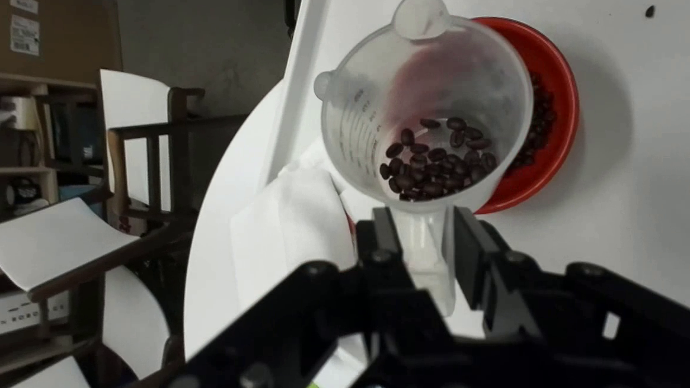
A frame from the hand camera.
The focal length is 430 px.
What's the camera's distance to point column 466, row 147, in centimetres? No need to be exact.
23 cm, roughly.
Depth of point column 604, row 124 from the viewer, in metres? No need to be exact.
I'd say 0.36 m.
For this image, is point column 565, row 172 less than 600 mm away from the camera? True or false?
true
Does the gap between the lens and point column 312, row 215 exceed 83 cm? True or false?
false
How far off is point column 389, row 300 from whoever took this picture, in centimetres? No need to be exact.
Its depth is about 10 cm.
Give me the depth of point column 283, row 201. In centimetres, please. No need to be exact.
49 cm from the camera.
